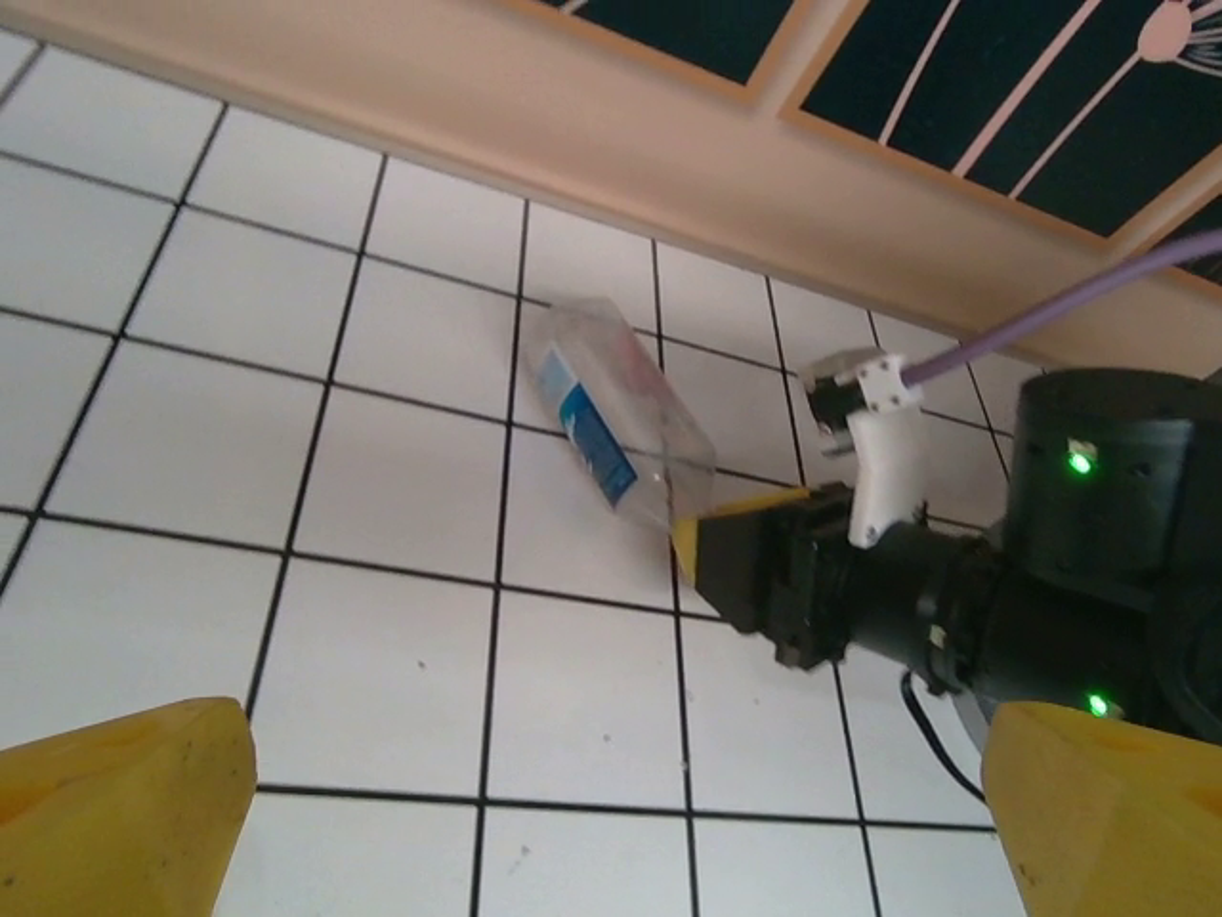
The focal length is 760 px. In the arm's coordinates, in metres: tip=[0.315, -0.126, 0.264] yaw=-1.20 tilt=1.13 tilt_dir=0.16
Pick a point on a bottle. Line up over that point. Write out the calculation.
Bottle: pixel (646, 453)
Spot straight below the gripper: (346, 913)
Error right in the picture ≈ 0.111 m
Error up in the picture ≈ 0.219 m
Picture right, in the arm's axes = (cos(yaw), sin(yaw)) = (cos(-1.20), sin(-1.20)) = (0.362, -0.932)
Picture up, in the arm's axes = (-sin(yaw), cos(yaw)) = (0.932, 0.362)
Move = error right × picture right + error up × picture up = 0.111 × (0.362, -0.932) + 0.219 × (0.932, 0.362) = (0.244, -0.024) m
Goal = tip + move = (0.315, -0.126) + (0.244, -0.024) = (0.559, -0.150) m
Length of the move = √(0.244² + (-0.024)²) = 0.245 m
Lined up to begin with (within 0.02 m)? 0.245 ≥ 0.02, so no
